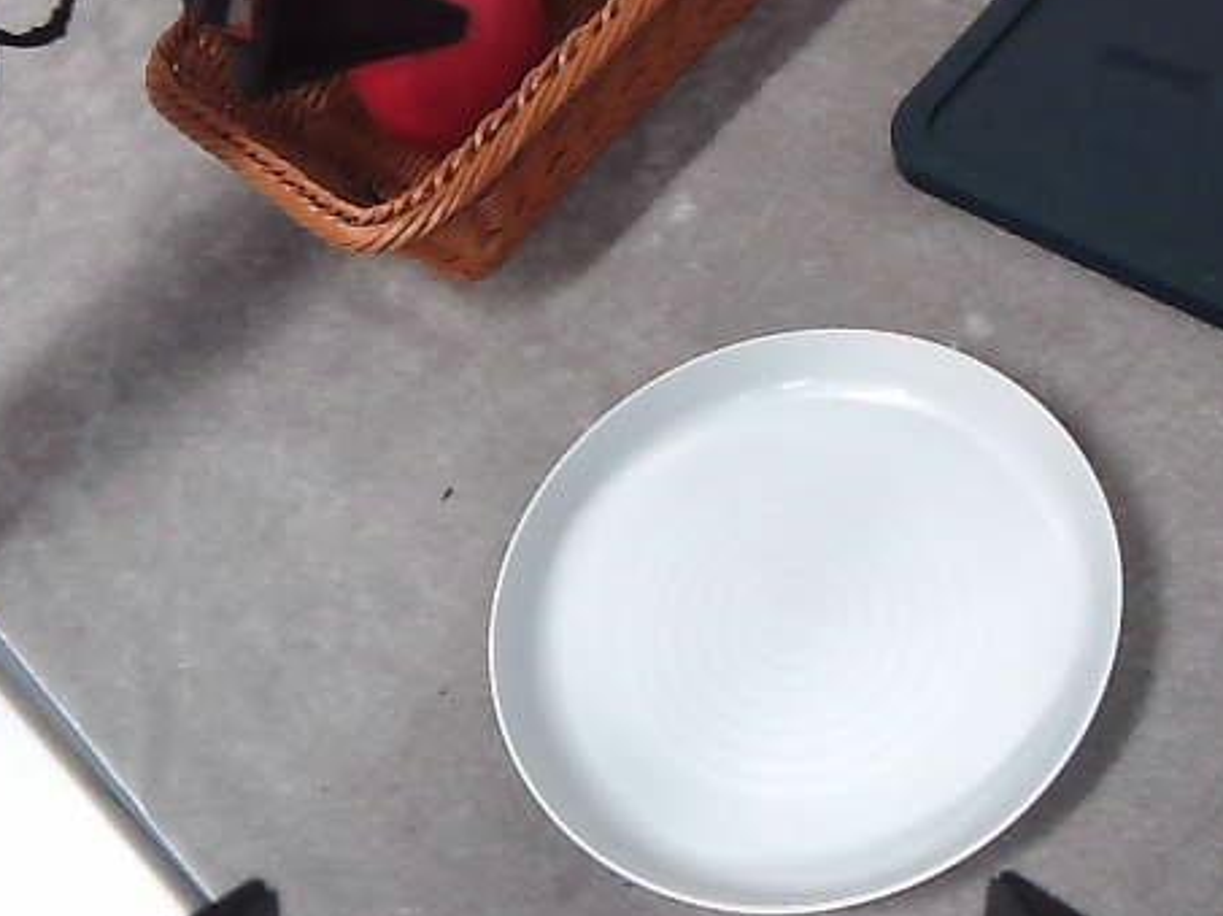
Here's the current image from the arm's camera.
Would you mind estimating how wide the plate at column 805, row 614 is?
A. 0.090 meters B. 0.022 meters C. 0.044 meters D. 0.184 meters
D. 0.184 meters
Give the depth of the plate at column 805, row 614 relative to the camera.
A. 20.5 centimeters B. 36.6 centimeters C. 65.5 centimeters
B. 36.6 centimeters
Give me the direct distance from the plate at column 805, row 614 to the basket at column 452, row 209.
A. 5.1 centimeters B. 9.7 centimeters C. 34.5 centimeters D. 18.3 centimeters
D. 18.3 centimeters
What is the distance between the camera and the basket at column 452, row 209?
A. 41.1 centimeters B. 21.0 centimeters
A. 41.1 centimeters
